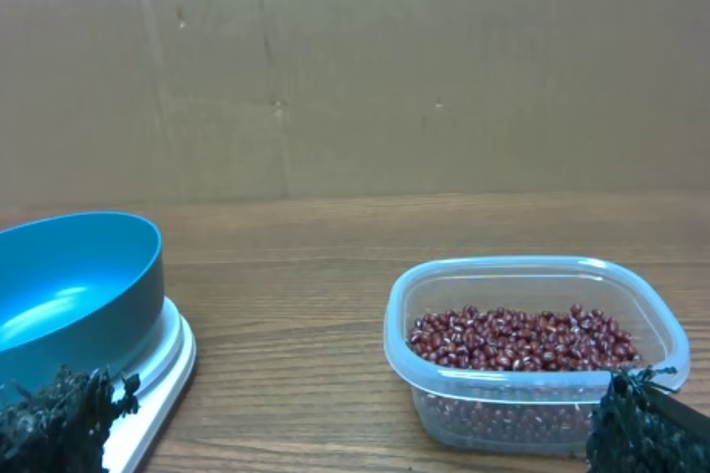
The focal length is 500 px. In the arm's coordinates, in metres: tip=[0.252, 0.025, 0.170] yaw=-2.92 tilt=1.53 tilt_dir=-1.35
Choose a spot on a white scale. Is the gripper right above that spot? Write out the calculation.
White scale: pixel (166, 367)
Going straight down, the gripper lands: below the picture
Gap right in the picture ≈ -0.141 m
Gap up in the picture ≈ 0.184 m
Picture right, in the arm's axes = (cos(yaw), sin(yaw)) = (cos(-2.92), sin(-2.92)) = (-0.976, -0.220)
Picture up, in the arm's axes = (-sin(yaw), cos(yaw)) = (0.220, -0.976)
Move = gap right × picture right + gap up × picture up = -0.141 × (-0.976, -0.220) + 0.184 × (0.220, -0.976) = (0.178, -0.149) m
Target = tip + move = (0.252, 0.025) + (0.178, -0.149) = (0.430, -0.124) m
Distance to move = √(0.178² + (-0.149)²) = 0.232 m
Lined up (within 0.02 m)? 0.232 ≥ 0.02, so no
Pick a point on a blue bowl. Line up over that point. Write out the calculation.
Blue bowl: pixel (34, 300)
Going straight down, the gripper lands: below the picture
Gap right in the picture ≈ -0.260 m
Gap up in the picture ≈ 0.241 m
Picture right, in the arm's axes = (cos(yaw), sin(yaw)) = (cos(-2.92), sin(-2.92)) = (-0.976, -0.220)
Picture up, in the arm's axes = (-sin(yaw), cos(yaw)) = (0.220, -0.976)
Move = gap right × picture right + gap up × picture up = -0.260 × (-0.976, -0.220) + 0.241 × (0.220, -0.976) = (0.307, -0.178) m
Target = tip + move = (0.252, 0.025) + (0.307, -0.178) = (0.559, -0.153) m
Distance to move = √(0.307² + (-0.178)²) = 0.355 m
Lined up already (within 0.02 m)? 0.355 ≥ 0.02, so no
